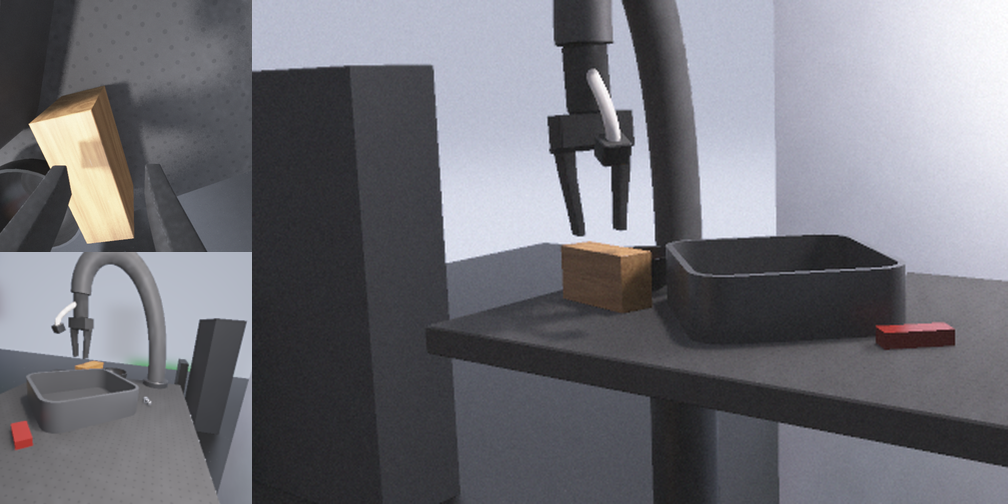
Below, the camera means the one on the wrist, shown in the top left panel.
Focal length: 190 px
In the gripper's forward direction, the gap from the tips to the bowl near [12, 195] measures 7.4 centimetres.
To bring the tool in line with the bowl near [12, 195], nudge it left.
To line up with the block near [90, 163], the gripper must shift left.
